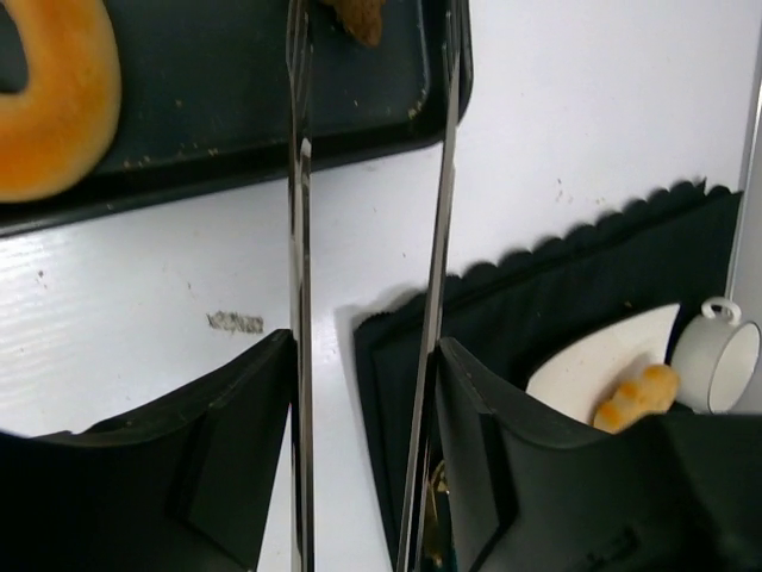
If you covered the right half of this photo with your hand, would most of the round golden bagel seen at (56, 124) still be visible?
yes
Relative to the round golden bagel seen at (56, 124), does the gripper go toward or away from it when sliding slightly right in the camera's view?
away from
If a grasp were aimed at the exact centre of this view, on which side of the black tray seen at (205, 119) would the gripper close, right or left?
right
